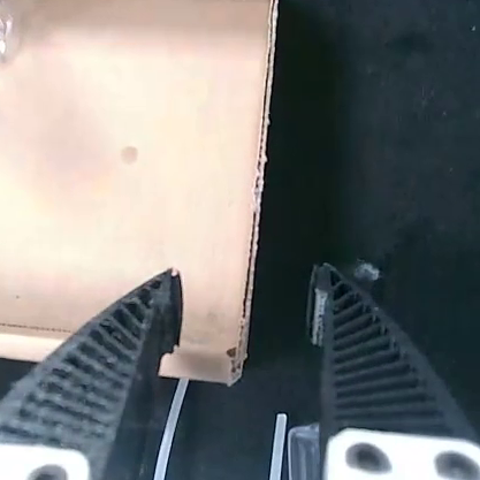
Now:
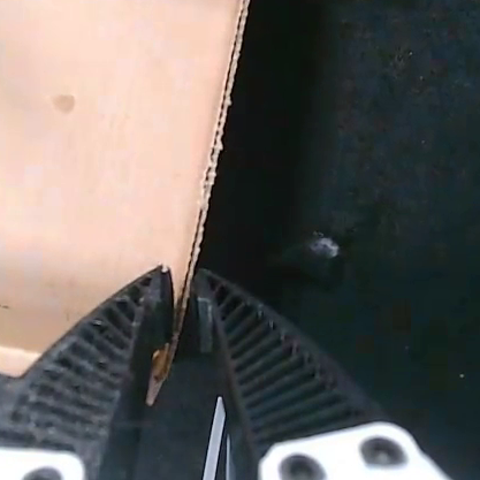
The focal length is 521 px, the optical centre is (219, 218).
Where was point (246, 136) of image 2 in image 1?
[287, 175]
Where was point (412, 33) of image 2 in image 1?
[432, 74]
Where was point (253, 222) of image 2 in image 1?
[298, 252]
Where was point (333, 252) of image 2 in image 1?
[374, 276]
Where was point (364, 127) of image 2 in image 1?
[394, 160]
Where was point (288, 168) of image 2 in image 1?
[327, 201]
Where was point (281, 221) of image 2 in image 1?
[324, 249]
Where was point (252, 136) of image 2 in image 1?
[292, 175]
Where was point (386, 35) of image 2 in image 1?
[407, 77]
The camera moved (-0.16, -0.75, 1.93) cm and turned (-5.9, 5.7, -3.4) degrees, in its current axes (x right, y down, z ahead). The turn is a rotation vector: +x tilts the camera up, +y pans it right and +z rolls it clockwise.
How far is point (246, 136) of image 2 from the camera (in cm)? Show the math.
Same point in image 1: (287, 175)
Lens distortion: small
With the camera's turn undone = (287, 175) rotated by (5.9, -5.7, 3.4) degrees = (239, 124)
Parallax in y = 124 - 136 = -12 px
Pixels from centre = 124 - 218 = -94 px
Depth = (focal length * move down - pixels from centre * move ahead) / parallax = (521 * (-0.75) - (-94) * 1.93) / (-12) = (-390.75 - (-181.42)) / (-12) = -209.33 / (-12) = 17.4 cm
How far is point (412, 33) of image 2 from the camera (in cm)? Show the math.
Same point in image 1: (432, 74)
Lens distortion: small
With the camera's turn undone = (432, 74) rotated by (5.9, -5.7, 3.4) degrees = (389, 32)
Parallax in x = 389 - 412 = -23 px
Pixels from centre = 389 - 219 = 170 px
Depth = (focal length * move right - pixels from centre * move ahead) / parallax = (521 * (-0.16) - 170 * 1.93) / (-23) = (-83.36 - 328.1) / (-23) = -411.46 / (-23) = 17.9 cm
